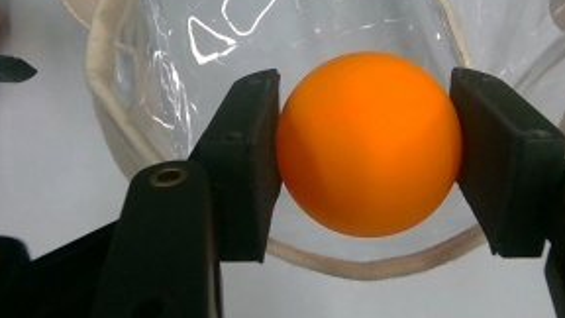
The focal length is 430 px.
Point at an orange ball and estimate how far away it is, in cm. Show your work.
Position in the image: (367, 142)
Edge pixels: (368, 53), (368, 236)
Size in pixels = 236 - 53 = 183 px
Real size ≈ 4.1 cm
Distance from the camera = focal length · real size / size in pixels = 430 · 4.1 / 183 = 9.6 cm
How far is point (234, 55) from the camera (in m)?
0.335
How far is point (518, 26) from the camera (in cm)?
34.6
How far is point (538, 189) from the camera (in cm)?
7.8
